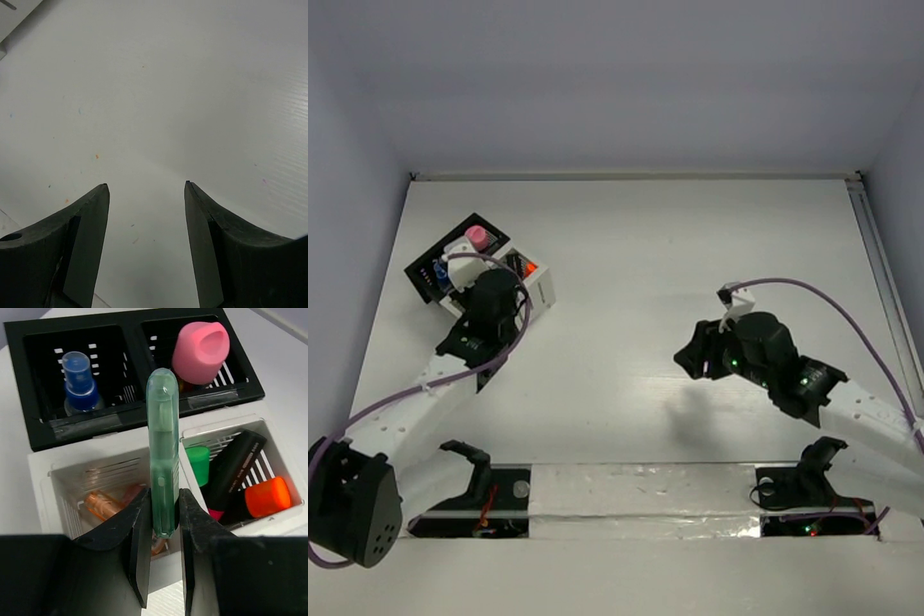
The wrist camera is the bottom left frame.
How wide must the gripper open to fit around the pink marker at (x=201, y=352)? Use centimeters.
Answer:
Somewhere near 4.0 cm.
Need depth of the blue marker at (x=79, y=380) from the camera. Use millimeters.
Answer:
About 162 mm from the camera.
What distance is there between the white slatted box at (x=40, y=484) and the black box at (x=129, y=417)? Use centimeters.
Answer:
roughly 7.3 cm
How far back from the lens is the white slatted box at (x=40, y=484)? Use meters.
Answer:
0.152 m from the camera.
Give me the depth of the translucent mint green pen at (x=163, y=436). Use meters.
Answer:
Approximately 0.097 m.
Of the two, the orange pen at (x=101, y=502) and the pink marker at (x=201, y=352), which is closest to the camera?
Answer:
Closer: the pink marker
